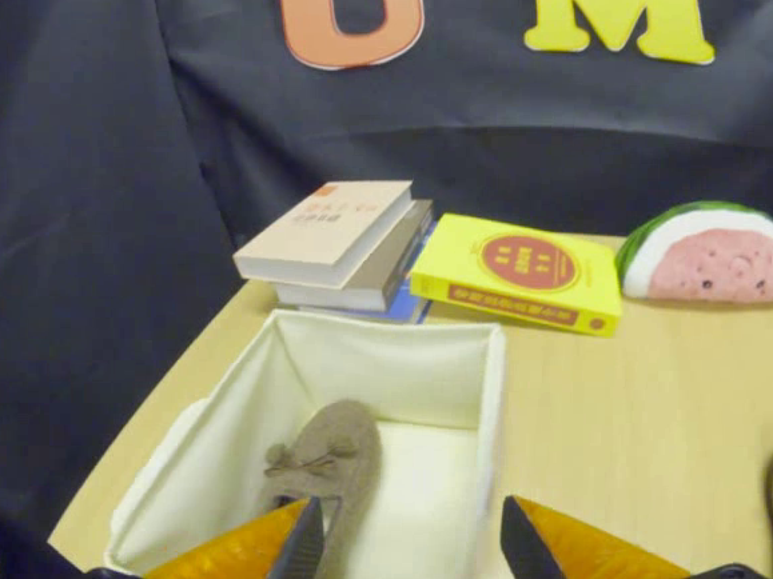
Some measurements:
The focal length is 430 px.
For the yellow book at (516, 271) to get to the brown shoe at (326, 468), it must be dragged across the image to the left.
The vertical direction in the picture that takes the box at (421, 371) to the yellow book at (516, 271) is up.
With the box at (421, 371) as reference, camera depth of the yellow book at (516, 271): farther.
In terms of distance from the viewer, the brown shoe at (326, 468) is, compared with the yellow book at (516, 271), closer.
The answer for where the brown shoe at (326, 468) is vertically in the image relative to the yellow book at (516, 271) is down.
